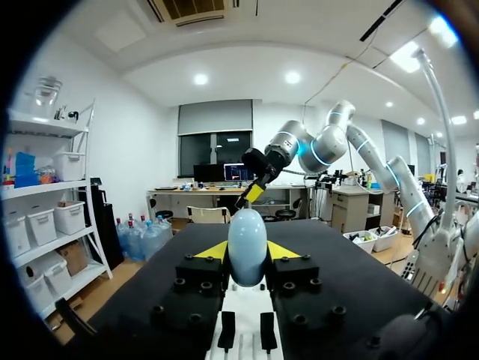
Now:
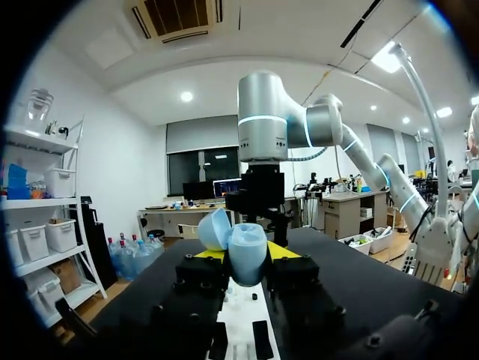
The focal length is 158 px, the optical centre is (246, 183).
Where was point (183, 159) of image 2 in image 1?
[195, 141]
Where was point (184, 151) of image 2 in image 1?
[196, 133]
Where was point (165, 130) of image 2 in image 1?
[177, 111]
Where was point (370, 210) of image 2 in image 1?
[377, 207]
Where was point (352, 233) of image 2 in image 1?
[357, 228]
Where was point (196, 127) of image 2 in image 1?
[209, 109]
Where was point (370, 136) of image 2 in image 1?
[384, 132]
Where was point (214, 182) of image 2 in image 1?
[225, 165]
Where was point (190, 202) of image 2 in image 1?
[200, 184]
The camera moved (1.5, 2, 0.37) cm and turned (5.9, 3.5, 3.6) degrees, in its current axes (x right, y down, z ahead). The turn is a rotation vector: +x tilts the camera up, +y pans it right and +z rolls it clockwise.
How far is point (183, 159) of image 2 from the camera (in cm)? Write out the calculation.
Same point in image 1: (195, 141)
Lens distortion: small
With the camera's turn undone = (195, 141) rotated by (-5.9, -3.5, -3.6) degrees = (183, 161)
Shift in y = 161 - 159 = 2 px, too small to triangulate
Depth by eye ≈ 310.5 cm
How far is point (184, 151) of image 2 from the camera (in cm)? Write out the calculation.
Same point in image 1: (196, 133)
Lens distortion: too large to triangulate
Depth by eye ≈ 304.3 cm
